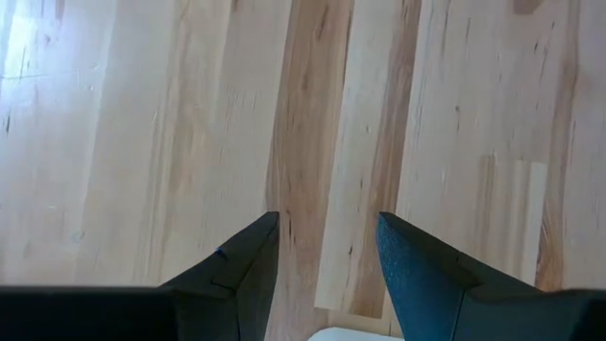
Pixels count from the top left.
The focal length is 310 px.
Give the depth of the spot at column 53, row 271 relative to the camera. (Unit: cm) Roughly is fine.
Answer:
23 cm.
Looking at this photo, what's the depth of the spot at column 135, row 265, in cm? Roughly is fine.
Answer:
22 cm.
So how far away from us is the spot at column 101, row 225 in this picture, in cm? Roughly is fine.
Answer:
23 cm.
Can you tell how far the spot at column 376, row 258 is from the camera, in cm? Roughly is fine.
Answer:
20 cm.
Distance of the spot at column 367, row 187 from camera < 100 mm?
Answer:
No.
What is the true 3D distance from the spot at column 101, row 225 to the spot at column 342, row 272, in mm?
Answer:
178 mm.
